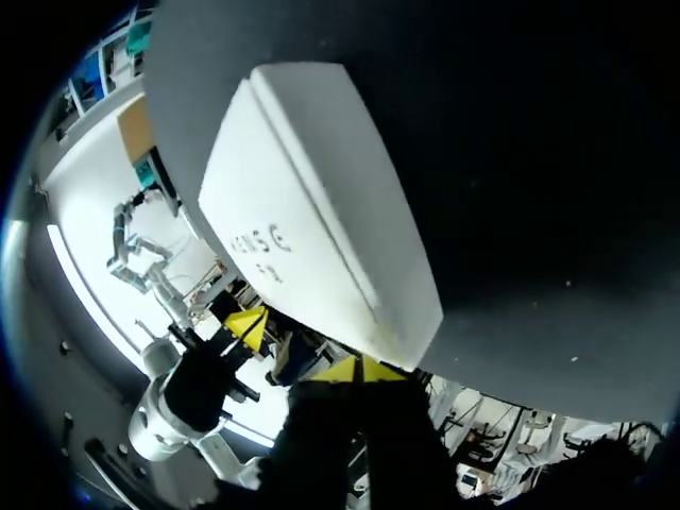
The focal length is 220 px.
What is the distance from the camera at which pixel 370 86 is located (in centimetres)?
6.1

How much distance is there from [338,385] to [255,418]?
4.128m

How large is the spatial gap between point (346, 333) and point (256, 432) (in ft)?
13.930

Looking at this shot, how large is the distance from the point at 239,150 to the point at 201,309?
6.068 feet

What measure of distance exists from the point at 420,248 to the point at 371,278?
0.032 metres

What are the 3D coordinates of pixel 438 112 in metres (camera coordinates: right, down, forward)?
(0.027, -0.053, 0.055)

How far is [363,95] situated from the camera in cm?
6.5

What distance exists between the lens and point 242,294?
7.788 ft

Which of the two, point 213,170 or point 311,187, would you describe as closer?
point 311,187

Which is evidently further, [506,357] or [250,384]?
[250,384]

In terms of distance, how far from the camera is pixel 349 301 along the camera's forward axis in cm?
9.7

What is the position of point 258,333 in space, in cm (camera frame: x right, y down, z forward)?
(-10.2, 6.3, 21.3)

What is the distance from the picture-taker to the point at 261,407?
10.059ft

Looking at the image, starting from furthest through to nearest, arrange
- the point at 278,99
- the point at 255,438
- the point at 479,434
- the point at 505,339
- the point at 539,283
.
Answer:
the point at 255,438, the point at 479,434, the point at 505,339, the point at 539,283, the point at 278,99

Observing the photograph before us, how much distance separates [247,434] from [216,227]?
4.097 metres

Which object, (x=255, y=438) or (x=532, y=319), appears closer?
(x=532, y=319)

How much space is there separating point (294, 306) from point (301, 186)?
0.393 feet

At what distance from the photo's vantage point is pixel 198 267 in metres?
2.533

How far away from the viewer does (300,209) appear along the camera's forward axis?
0.073 meters

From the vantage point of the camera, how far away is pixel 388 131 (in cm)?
7.2

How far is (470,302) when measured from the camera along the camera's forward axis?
0.104 metres

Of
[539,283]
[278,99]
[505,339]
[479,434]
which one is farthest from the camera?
[479,434]

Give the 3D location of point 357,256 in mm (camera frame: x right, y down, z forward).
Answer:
(1, -5, 74)
